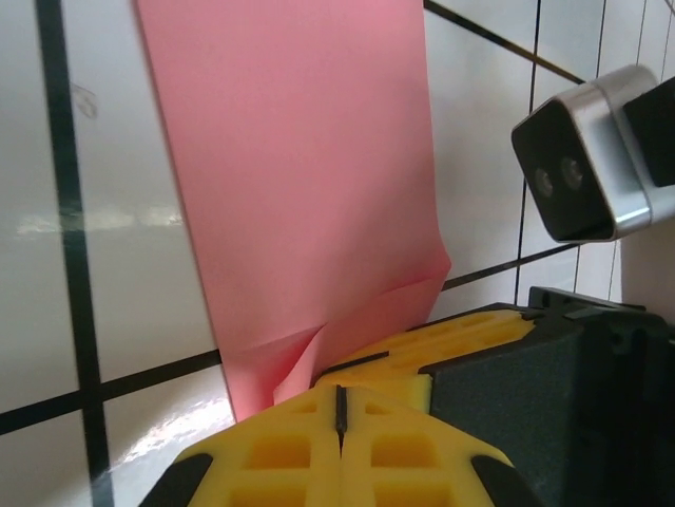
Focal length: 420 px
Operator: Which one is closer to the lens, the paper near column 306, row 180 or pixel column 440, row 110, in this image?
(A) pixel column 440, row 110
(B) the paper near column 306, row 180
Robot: B
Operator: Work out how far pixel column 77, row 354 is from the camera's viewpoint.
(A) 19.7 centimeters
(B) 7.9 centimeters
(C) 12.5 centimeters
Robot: B
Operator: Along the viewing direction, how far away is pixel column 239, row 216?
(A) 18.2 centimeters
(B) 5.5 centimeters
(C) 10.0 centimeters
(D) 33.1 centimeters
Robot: C
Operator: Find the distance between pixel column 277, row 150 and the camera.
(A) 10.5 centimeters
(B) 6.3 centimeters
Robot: A
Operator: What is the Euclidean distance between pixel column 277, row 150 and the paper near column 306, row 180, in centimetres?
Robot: 1.2 centimeters
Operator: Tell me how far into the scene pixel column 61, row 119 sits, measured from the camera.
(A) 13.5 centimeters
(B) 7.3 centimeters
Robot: B
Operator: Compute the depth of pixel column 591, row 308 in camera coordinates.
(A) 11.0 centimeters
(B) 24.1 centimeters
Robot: A
